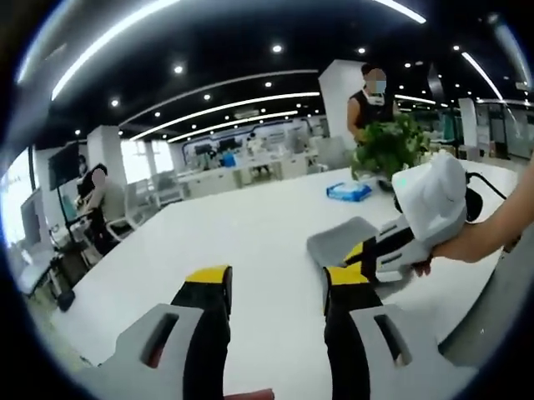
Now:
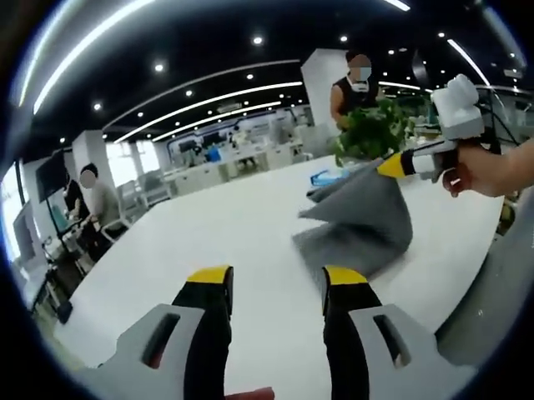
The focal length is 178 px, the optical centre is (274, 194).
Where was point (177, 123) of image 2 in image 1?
[193, 126]
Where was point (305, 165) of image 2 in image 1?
[320, 176]
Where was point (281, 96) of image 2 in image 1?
[298, 105]
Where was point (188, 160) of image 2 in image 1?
[202, 163]
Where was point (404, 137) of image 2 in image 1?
[419, 152]
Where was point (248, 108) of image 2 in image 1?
[264, 116]
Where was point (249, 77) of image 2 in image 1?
[268, 84]
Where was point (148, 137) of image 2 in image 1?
[164, 137]
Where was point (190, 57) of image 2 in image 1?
[210, 62]
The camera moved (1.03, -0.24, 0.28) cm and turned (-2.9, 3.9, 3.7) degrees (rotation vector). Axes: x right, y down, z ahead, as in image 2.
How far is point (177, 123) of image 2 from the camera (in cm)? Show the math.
Match in image 1: (193, 126)
Lens distortion: too large to triangulate
Depth ≈ 511.2 cm
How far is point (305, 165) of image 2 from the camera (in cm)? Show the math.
Match in image 1: (320, 176)
Lens distortion: small
Without the rotation = (320, 176) rotated by (2.9, -3.9, -3.7) degrees = (306, 165)
Parallax in x = 306 - 305 = 1 px, too small to triangulate
Depth ≈ 114.2 cm
